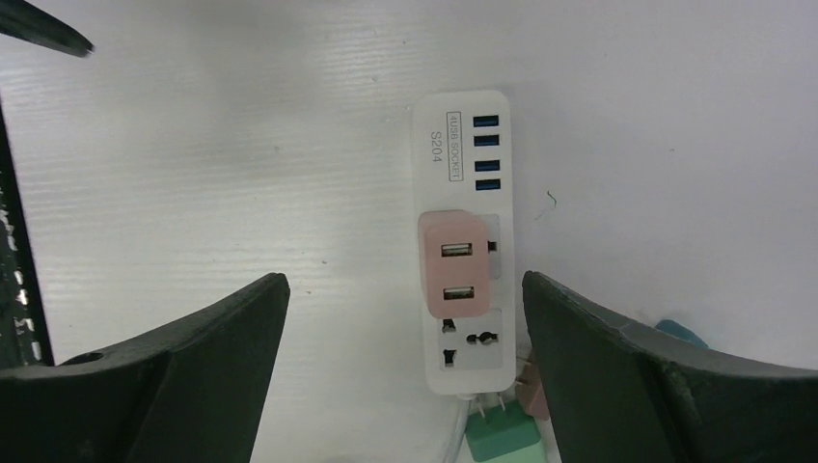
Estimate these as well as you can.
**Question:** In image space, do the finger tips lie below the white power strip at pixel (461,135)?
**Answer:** yes

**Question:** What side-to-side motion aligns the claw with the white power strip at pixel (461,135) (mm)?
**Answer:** 28 mm right

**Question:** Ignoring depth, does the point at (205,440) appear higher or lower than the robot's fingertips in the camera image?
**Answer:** lower

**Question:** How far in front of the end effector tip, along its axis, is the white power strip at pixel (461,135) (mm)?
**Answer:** ~86 mm

